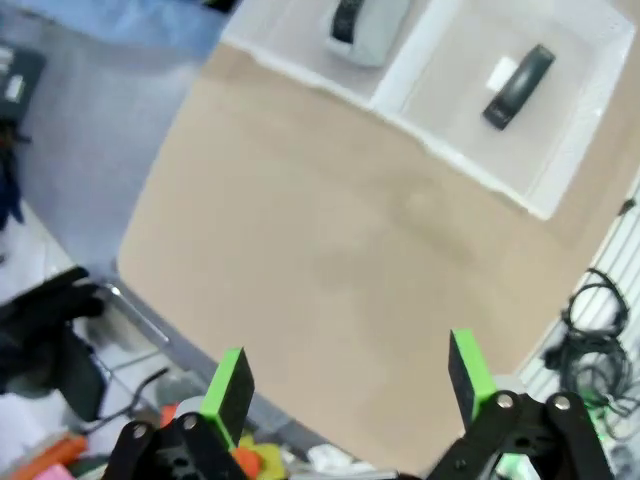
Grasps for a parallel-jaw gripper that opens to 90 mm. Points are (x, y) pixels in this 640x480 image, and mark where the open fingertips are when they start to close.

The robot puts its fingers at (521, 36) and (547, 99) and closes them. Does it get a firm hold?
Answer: Yes

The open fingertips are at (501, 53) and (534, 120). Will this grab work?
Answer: Yes

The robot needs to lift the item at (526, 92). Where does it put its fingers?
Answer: [[502, 73], [535, 101]]

